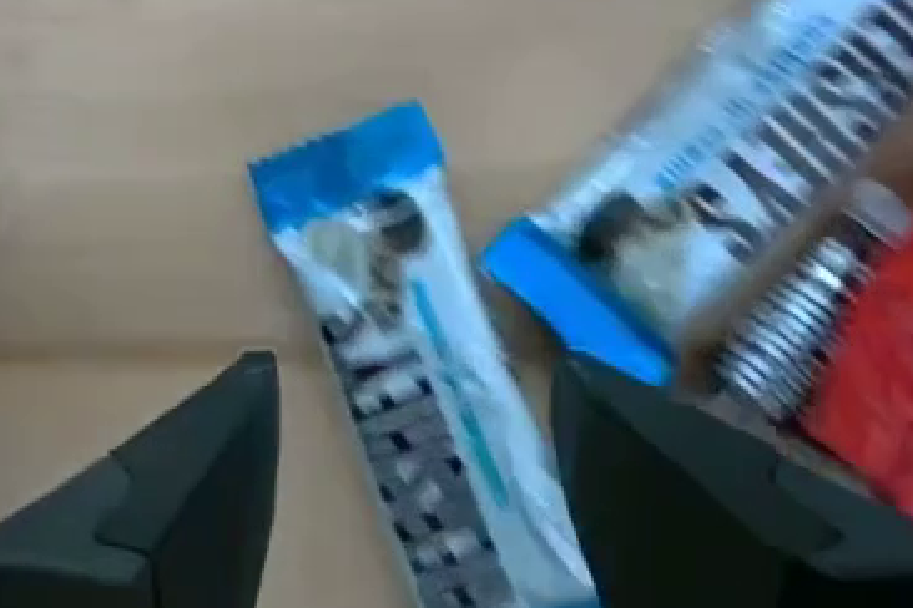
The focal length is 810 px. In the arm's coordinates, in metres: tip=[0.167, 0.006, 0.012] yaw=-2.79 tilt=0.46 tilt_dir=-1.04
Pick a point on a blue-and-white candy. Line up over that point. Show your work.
Blue-and-white candy: at (375, 262)
Where the gripper would land: (418, 378)
Gap right in the image ≈ -0.007 m
Gap up in the image ≈ 0.019 m
Image right, in the arm's axes = (cos(yaw), sin(yaw)) = (cos(-2.79), sin(-2.79)) = (-0.939, -0.344)
Image up, in the arm's axes = (-sin(yaw), cos(yaw)) = (0.344, -0.939)
Move = gap right · image right + gap up · image up = -0.007 · (-0.939, -0.344) + 0.019 · (0.344, -0.939) = (0.013, -0.015) m
New position = tip + move = (0.167, 0.006) + (0.013, -0.015) = (0.180, -0.009) m
Distance to move = √(0.013² + (-0.015)²) = 0.01985 m
Lined up before moving (within 0.02 m)? 0.01985 < 0.02, so yes
